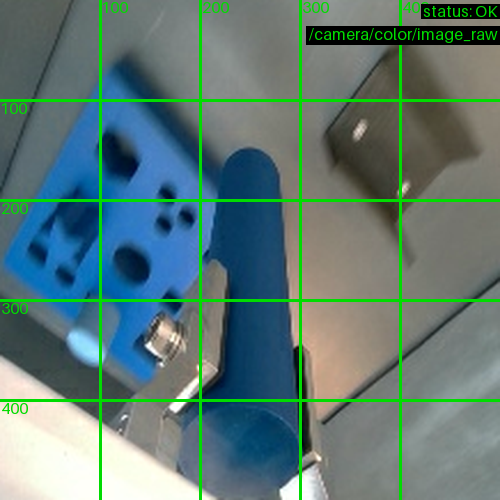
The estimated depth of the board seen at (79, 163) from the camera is 14.6 inches.
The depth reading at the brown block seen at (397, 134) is 14.9 inches.
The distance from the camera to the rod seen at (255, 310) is 5.2 inches.
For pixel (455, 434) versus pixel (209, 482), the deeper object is pixel (455, 434).
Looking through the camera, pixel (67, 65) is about 15.0 inches away.
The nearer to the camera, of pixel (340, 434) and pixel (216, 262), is pixel (216, 262).
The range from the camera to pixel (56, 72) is 15.1 inches.
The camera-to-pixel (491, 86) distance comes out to 14.2 inches.
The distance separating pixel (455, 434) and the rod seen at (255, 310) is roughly 18.5 inches.
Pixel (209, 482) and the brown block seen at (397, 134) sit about 13.6 inches from each other.
